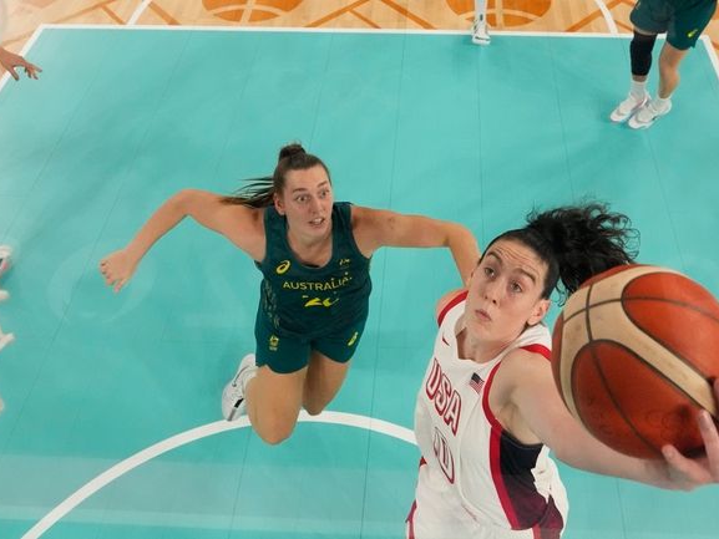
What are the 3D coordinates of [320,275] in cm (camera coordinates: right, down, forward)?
(-16, 3, 276)

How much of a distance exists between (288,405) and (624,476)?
1811 mm

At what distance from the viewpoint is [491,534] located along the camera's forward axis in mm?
2224

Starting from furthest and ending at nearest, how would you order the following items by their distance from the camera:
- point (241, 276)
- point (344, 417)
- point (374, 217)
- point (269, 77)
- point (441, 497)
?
point (269, 77) → point (241, 276) → point (344, 417) → point (374, 217) → point (441, 497)

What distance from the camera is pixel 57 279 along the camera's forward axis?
3932 mm

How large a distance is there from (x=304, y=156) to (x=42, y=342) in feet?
6.63

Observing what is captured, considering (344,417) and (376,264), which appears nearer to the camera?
(344,417)

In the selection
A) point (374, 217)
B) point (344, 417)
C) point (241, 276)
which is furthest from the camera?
point (241, 276)

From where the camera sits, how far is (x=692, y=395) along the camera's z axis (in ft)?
4.40

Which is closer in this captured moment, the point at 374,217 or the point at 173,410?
the point at 374,217

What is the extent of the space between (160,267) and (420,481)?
225 cm

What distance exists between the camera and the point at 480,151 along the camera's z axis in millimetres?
4516

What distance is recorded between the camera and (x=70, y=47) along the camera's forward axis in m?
5.52

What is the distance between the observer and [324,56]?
5.33 meters

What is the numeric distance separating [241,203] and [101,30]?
146 inches

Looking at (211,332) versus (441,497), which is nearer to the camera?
(441,497)

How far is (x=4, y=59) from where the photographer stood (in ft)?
12.4

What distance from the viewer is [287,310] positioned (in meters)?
2.89

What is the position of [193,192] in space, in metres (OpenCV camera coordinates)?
(-0.73, -0.34, 2.94)

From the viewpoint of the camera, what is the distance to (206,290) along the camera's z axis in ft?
12.6

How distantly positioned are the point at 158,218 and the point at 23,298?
145 cm

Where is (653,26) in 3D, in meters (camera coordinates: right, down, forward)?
(1.87, -1.55, 4.23)

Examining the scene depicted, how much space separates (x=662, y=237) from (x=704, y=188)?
0.57 m
